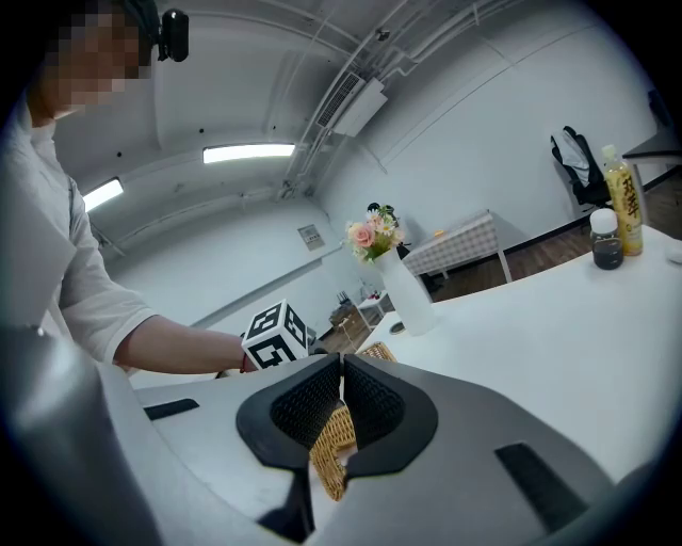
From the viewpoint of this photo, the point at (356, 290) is 3689 mm away.
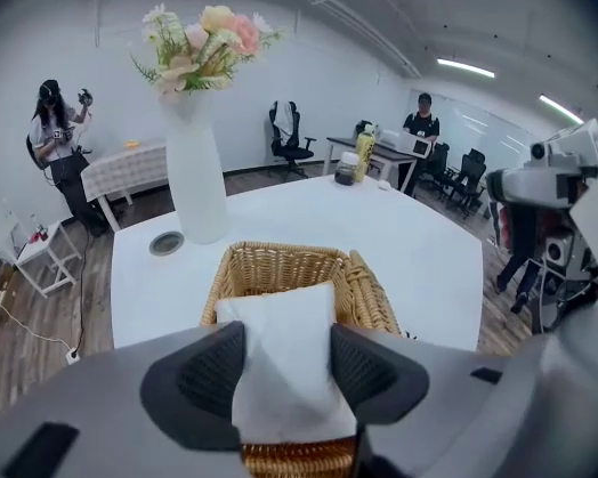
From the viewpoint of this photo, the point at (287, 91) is 2175 mm away.
